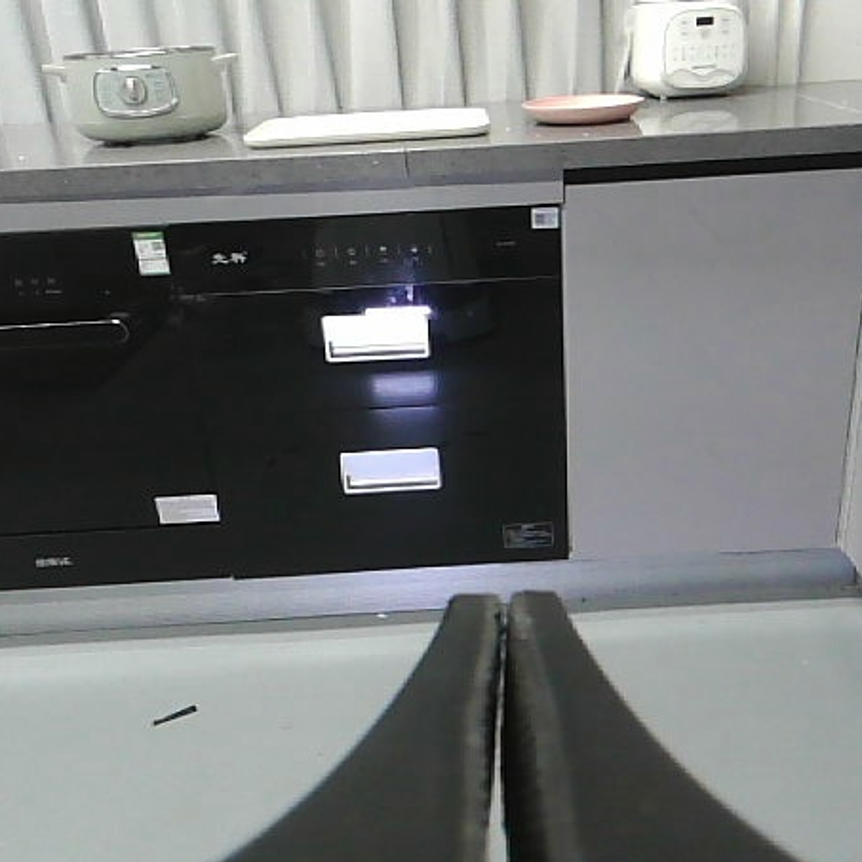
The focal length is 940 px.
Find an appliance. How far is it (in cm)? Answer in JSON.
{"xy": [689, 42], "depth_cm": 167.4}
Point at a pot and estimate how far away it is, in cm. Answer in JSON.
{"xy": [145, 94], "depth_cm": 144.5}
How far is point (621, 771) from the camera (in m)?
0.080
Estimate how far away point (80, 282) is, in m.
1.406
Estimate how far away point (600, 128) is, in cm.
148.1
